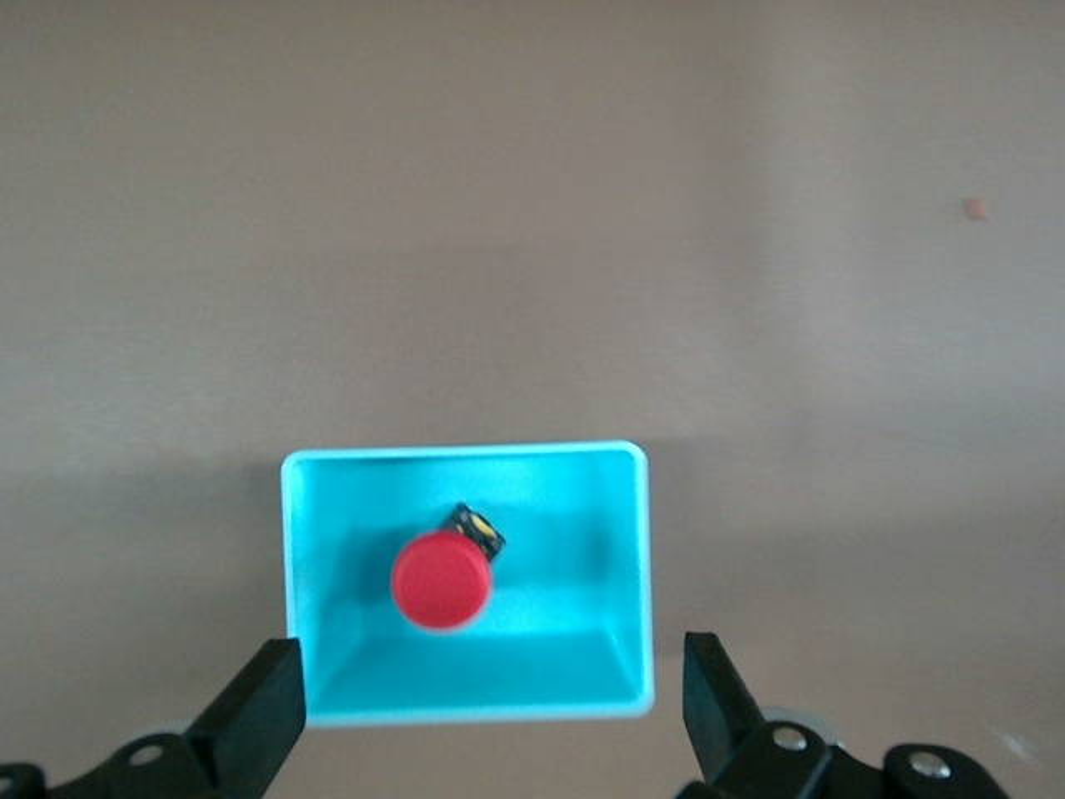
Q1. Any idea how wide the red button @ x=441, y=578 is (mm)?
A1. approx. 37mm

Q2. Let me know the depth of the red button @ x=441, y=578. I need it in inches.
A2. approx. 9.6in

